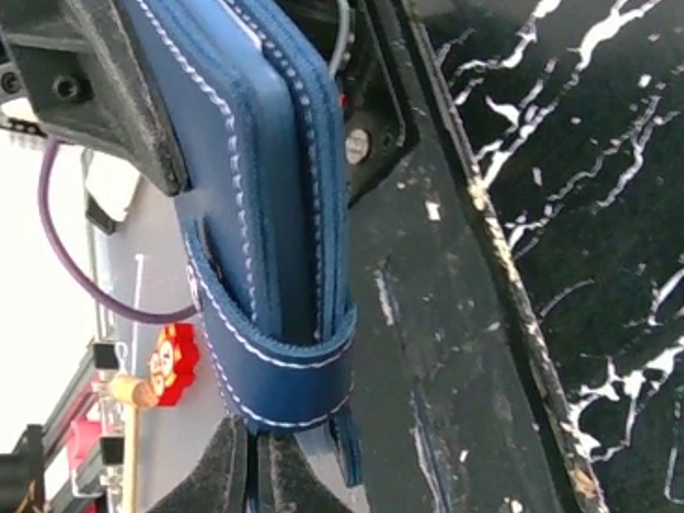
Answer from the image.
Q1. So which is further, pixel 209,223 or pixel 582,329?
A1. Pixel 582,329 is further away.

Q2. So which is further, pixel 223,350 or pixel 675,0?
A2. Pixel 675,0 is further away.

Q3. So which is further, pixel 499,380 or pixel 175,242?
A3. Pixel 175,242 is further away.

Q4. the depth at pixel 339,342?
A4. Depth: 0.112m.

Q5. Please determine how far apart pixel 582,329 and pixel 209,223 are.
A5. About 0.207m apart.

